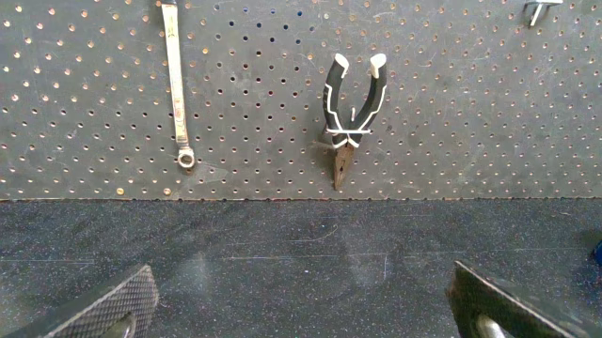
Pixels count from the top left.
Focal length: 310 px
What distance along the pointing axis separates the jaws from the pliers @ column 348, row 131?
22.7 centimetres along the approach axis.
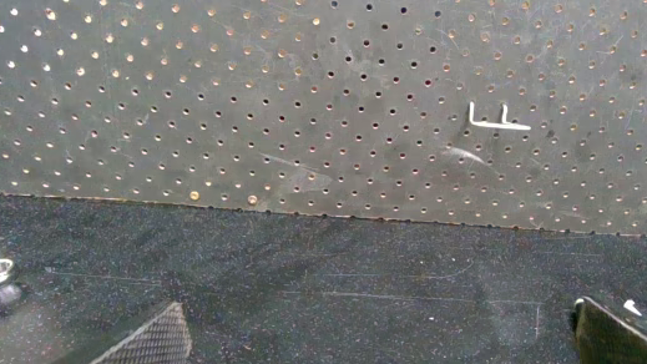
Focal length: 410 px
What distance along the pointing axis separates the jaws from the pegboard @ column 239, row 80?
24.5 centimetres along the approach axis.
